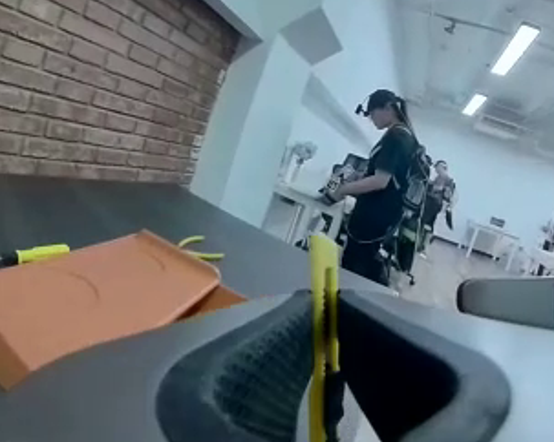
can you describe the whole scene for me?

a gripper is over a dark tabletop, with a slim yellow tool upright between its dark fingers and an orange tray-like item off to the left. behind the table, a person in a dark cap and dark clothes stands at a white table wearing some kind of backpack gear, and another person is further back. the room is bright and white with ceiling lights, plus a brick wall on the left.

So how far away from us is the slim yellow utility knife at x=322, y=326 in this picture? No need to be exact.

11 cm

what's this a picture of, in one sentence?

it's a gripper's view of a workspace in a bright room, with tools on a dark table and people standing in the background.

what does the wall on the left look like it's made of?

brown bricks

